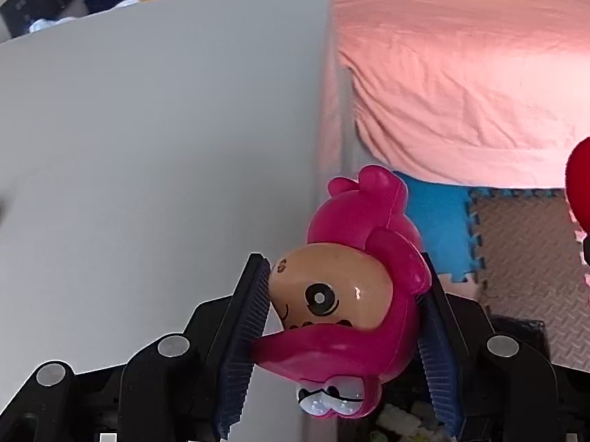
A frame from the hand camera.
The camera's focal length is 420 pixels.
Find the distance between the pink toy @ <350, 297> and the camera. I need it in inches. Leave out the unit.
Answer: 3.5
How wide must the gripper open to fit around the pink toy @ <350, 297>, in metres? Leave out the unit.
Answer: 0.034
